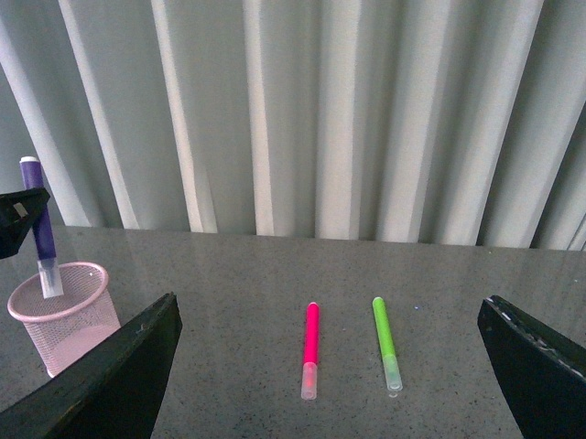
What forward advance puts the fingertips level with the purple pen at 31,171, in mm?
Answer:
235
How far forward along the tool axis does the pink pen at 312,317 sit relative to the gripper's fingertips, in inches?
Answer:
10.4
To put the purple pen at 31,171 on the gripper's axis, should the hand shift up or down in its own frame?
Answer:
down
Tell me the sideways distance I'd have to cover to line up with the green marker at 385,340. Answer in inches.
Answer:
right: 3.9
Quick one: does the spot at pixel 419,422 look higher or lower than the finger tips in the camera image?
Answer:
Lower.
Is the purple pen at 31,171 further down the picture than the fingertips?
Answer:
No.
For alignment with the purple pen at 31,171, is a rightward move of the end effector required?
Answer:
No.
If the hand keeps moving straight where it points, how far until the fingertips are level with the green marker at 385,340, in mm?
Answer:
226
